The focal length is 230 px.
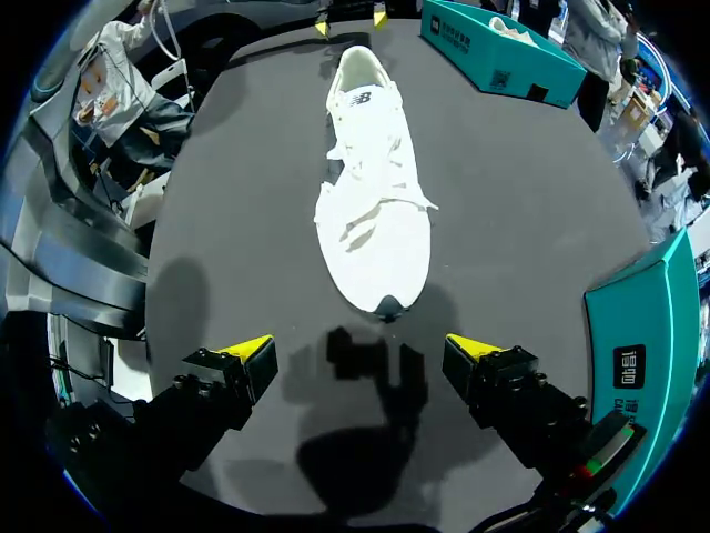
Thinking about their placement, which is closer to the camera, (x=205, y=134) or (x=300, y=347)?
(x=300, y=347)

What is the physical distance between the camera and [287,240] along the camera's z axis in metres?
0.254

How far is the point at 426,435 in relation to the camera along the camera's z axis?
0.572 ft

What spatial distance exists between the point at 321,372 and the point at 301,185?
0.706 ft

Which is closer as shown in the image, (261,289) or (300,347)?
(300,347)

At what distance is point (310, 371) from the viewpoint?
0.206 m

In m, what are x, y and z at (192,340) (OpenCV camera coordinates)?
(-0.205, 0.104, 0.221)

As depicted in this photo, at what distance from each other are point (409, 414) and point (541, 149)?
434 millimetres

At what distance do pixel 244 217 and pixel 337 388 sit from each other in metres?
0.227

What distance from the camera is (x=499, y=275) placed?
223 millimetres

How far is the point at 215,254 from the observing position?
0.255 metres

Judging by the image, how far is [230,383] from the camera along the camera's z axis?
0.064 metres

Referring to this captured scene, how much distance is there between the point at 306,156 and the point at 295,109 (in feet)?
0.422

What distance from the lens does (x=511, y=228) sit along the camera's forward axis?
23.9cm

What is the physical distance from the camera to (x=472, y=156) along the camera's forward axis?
0.910ft

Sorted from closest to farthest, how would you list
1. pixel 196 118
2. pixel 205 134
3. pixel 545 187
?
1. pixel 545 187
2. pixel 205 134
3. pixel 196 118

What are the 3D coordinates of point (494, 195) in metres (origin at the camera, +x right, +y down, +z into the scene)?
(0.168, -0.075, 0.255)

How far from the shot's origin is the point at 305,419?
189 mm

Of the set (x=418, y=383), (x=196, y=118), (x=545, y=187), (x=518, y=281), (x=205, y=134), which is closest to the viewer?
(x=418, y=383)

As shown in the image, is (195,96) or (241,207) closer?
(241,207)

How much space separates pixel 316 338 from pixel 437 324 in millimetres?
118

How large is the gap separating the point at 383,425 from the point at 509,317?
0.170m

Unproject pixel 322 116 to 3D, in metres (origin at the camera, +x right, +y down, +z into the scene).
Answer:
(-0.060, -0.221, 0.323)
